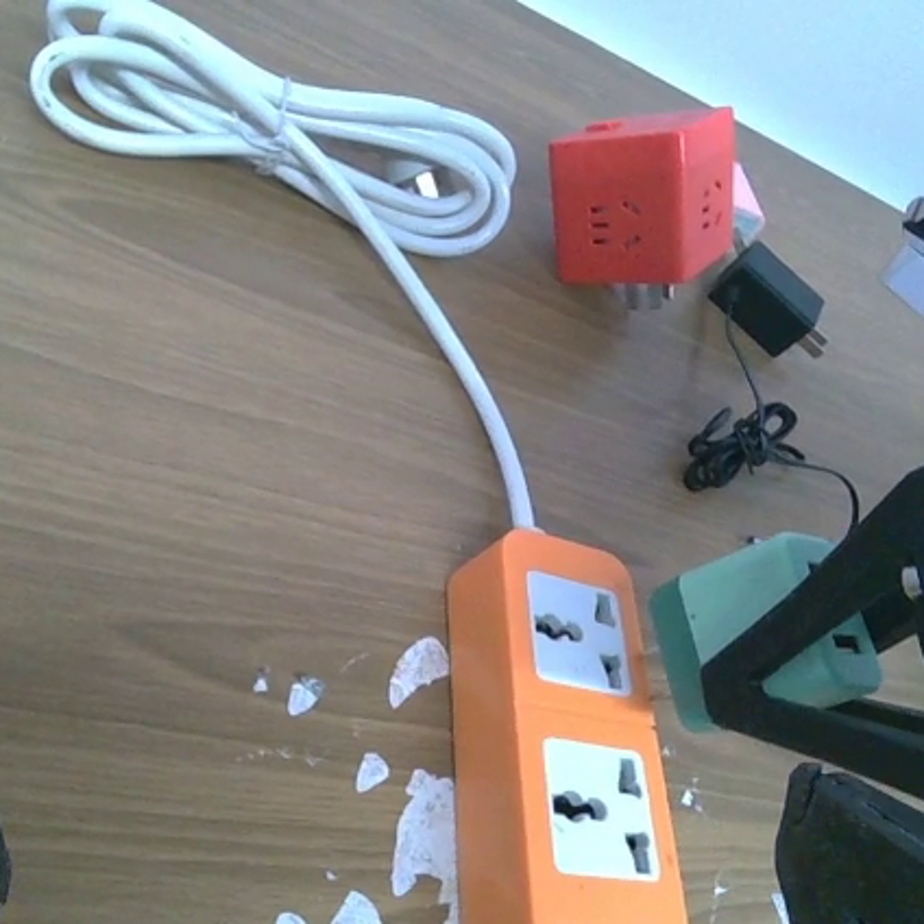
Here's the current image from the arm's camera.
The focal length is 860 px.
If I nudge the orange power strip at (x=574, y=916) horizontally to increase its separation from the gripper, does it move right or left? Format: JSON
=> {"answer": "right"}
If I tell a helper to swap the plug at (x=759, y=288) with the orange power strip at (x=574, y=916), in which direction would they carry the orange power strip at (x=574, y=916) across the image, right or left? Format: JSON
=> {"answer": "right"}
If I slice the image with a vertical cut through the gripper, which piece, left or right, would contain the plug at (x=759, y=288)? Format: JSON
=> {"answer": "right"}
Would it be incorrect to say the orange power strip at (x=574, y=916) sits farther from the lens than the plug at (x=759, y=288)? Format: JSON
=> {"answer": "yes"}
